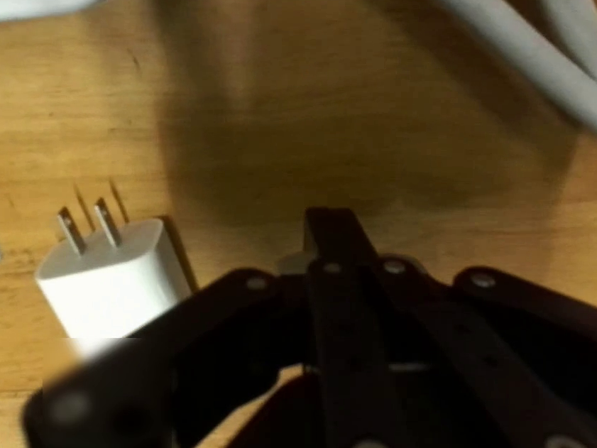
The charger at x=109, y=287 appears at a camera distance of 16.2 cm.
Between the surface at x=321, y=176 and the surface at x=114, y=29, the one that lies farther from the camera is the surface at x=321, y=176.
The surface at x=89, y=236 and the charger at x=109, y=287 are 2.8 cm apart.
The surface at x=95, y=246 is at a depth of 17.4 cm.
